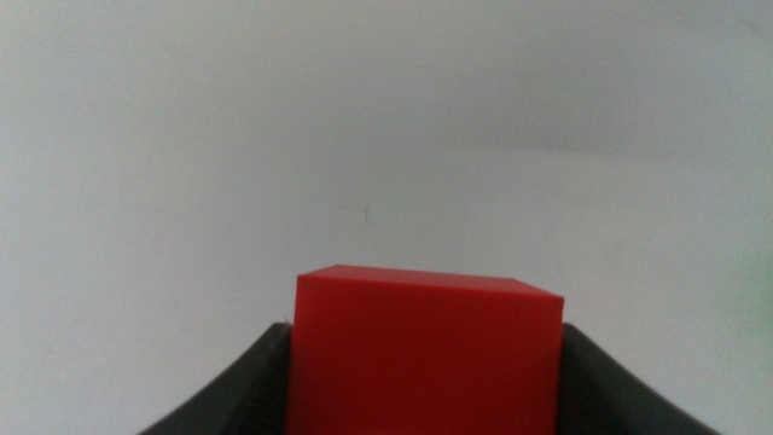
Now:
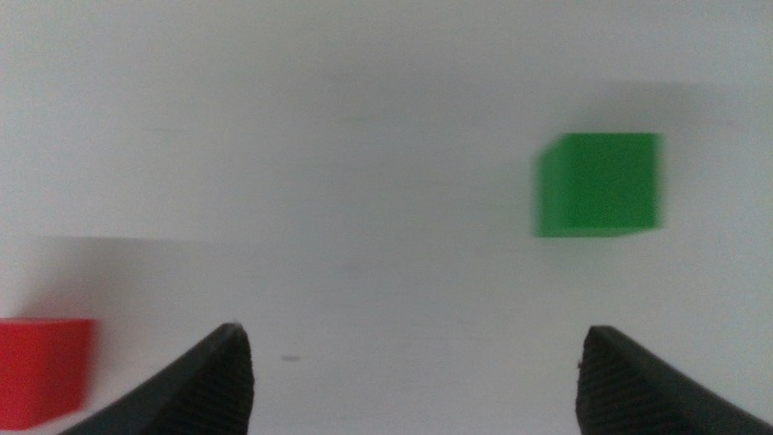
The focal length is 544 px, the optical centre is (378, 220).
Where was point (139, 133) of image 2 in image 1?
[328, 201]
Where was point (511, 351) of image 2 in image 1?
out of view
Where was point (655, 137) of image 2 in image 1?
out of view
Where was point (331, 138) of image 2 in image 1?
[559, 215]
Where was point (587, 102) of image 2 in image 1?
out of view
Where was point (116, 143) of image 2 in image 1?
[300, 212]
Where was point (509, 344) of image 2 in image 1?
out of view
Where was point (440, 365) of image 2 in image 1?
out of view
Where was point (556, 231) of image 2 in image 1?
out of view
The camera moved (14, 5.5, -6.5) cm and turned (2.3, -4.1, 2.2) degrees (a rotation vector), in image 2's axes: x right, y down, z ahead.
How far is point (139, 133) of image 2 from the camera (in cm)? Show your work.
Match in image 1: (328, 201)
Lens distortion: small
Corrected for the turn = (328, 201) rotated by (-2.3, 4.1, -2.2) degrees = (367, 224)
Shift in x = 367 - 139 = 228 px
Pixels from centre = 367 - 378 = -11 px
Depth = (focal length × move right - pixels from centre × move ahead) / shift = (544 × 14 - (-11) × (-6.5)) / 228 = (7616 - 71.5) / 228 = 7544.5 / 228 = 33.1 cm
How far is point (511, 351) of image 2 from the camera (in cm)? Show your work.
Match in image 1: out of view, so can't triangulate
Depth by eye ≈ 31.2 cm
